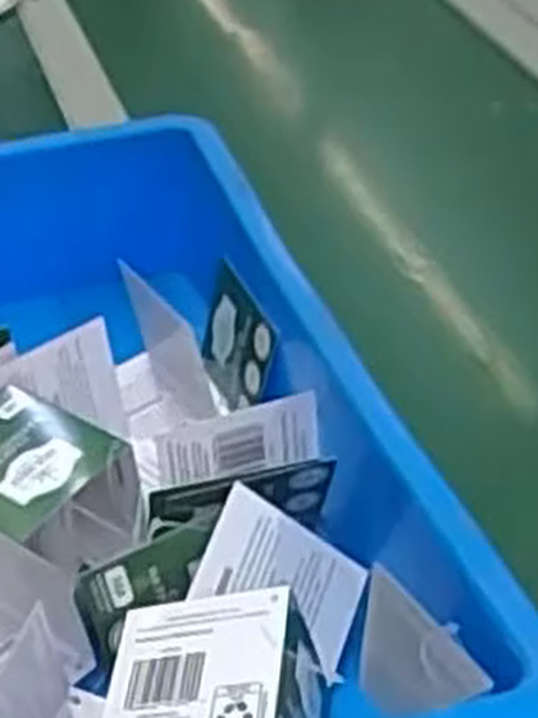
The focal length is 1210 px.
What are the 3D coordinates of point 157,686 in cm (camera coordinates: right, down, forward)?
(-3.9, 11.5, 41.2)

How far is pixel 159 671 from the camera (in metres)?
0.414

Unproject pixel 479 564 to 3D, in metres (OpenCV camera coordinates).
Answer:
(0.069, 0.068, 0.400)

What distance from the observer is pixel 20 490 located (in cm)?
46.0

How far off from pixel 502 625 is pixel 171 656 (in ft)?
0.373

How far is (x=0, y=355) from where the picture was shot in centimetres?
52.4

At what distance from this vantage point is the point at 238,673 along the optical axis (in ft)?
1.312

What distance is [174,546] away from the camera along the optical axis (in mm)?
449

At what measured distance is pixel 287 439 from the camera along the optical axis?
497 mm

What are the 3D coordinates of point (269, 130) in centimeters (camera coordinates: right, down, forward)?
(-0.4, -33.2, 183.9)

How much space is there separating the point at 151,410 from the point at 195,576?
0.553ft

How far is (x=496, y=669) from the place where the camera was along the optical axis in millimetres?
382

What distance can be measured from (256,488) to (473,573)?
10.2 cm

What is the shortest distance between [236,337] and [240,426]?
96 millimetres

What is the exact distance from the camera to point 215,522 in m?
0.456

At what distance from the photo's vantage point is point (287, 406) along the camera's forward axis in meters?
0.494
